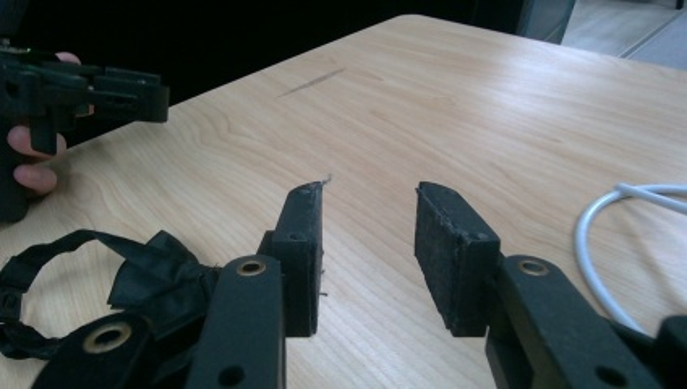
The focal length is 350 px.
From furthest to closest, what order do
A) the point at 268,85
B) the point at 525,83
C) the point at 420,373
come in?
the point at 268,85 → the point at 525,83 → the point at 420,373

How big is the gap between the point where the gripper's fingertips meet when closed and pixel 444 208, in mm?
31

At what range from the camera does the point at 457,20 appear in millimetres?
1206

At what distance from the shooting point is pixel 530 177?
0.24m

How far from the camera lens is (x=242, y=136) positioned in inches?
11.80

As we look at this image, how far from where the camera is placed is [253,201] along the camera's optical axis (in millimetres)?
238

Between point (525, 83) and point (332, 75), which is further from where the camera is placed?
point (332, 75)

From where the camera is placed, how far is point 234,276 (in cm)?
6.6

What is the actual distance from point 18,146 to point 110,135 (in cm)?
10.7

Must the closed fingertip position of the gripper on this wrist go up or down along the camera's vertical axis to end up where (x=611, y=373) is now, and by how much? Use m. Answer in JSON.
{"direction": "down", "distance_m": 0.018}

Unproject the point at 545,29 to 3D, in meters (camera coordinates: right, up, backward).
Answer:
(0.836, 0.677, -1.442)

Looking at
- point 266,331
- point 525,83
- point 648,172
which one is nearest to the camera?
point 266,331

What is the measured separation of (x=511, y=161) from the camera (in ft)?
0.82

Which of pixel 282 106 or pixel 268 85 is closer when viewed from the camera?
pixel 282 106

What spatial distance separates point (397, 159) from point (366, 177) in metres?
0.03

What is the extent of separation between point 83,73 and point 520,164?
331 millimetres

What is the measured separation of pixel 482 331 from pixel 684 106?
1.103 feet

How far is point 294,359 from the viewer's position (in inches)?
6.24

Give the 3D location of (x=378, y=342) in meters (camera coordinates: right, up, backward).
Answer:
(0.016, -0.068, -0.162)

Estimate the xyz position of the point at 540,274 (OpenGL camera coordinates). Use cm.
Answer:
(3.8, -1.6, -6.8)

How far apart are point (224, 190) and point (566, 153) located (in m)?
0.25

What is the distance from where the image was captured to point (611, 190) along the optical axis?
0.725 feet

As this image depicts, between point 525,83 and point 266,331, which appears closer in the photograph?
point 266,331

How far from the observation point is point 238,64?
3.349 feet

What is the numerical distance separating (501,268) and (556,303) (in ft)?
0.04

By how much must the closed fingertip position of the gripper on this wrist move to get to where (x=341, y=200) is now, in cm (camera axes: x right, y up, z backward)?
(-1.0, 0.3, -12.1)

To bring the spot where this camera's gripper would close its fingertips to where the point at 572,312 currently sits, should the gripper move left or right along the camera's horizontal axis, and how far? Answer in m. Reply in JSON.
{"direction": "right", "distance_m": 0.029}
